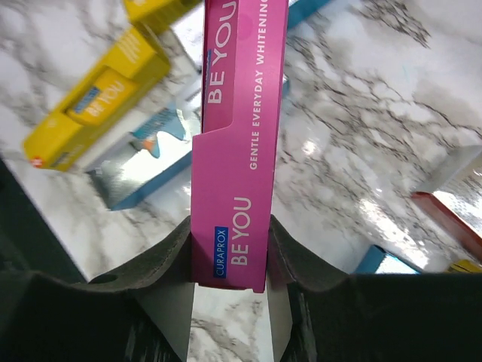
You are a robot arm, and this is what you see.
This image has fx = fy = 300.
Okay, and how long is the yellow carton at pixel 134,64? In millimeters, please. No need to be exact. Number only. Answer: 162
